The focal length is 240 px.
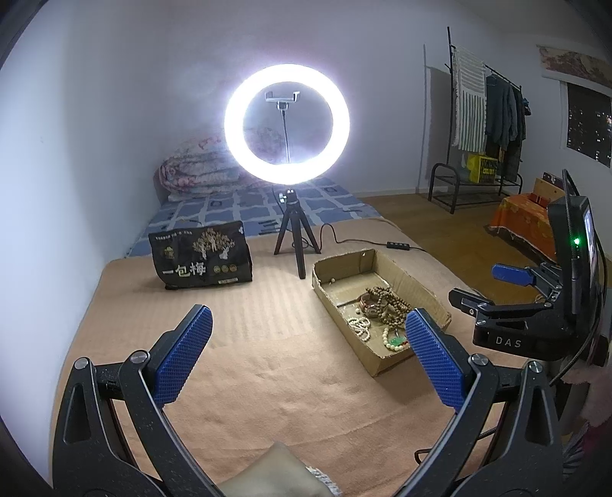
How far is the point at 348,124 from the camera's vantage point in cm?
44.5

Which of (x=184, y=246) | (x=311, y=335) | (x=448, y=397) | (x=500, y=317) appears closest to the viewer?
(x=448, y=397)

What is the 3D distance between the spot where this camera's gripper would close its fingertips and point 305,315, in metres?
0.330

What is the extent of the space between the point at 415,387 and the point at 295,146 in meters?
0.503

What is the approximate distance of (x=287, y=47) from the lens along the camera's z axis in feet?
4.079

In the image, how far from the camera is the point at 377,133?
5.804 feet

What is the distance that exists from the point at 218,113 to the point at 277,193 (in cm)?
76.9

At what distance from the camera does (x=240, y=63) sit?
1.206 meters

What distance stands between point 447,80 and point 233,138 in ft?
7.981

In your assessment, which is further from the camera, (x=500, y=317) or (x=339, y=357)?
(x=339, y=357)

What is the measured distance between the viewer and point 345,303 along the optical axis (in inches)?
18.06

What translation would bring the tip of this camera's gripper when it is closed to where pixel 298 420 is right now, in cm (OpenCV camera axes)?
(-1.1, 21.3, 12.7)

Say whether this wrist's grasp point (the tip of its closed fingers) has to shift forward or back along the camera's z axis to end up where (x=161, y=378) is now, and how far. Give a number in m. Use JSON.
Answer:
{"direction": "back", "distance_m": 0.073}

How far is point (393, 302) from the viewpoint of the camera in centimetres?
42.6

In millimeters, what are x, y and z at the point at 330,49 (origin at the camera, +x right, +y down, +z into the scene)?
(178, -1439, 1323)

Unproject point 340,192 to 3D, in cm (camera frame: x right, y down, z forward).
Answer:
(16.7, -24.6, 115.9)

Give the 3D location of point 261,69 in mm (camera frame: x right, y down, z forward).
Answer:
(-89, -339, 369)

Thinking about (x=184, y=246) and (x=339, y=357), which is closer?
(x=339, y=357)

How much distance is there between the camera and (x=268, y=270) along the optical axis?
577mm

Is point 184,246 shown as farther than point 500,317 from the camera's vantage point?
Yes

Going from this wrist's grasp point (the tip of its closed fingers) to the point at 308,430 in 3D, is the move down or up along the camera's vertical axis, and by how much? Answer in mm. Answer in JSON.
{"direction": "down", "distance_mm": 222}

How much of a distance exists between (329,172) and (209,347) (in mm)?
1674

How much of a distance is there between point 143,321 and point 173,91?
147.9 cm

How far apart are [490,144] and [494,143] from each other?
0.084 meters

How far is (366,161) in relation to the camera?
187.1 centimetres

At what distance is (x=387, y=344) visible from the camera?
35.5 centimetres

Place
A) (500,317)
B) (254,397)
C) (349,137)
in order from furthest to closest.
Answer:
1. (349,137)
2. (254,397)
3. (500,317)
